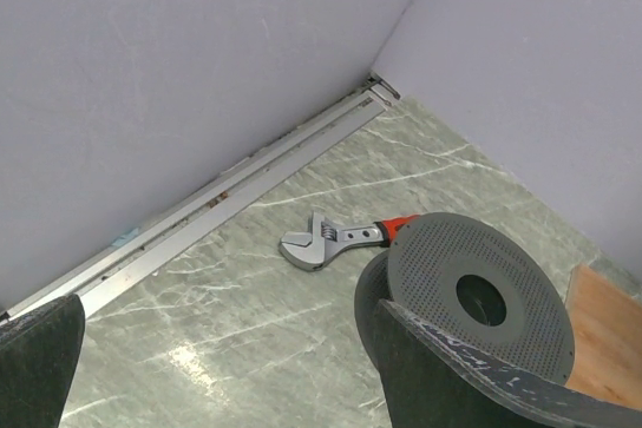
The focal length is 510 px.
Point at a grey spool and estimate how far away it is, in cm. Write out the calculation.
Location: (466, 280)
Endpoints: (397, 239), (572, 337)
Span in pixels = sqrt((572 - 397)^2 + (337 - 239)^2) = 201 px
Physical span ≈ 19.4 cm
Depth = focal length * physical span / span in pixels = 510 * 19.4 / 201 = 49.2 cm
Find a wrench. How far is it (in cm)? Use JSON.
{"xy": [309, 248], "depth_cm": 51.5}
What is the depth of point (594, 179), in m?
0.653
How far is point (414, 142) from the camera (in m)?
0.692
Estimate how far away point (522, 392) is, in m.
0.081
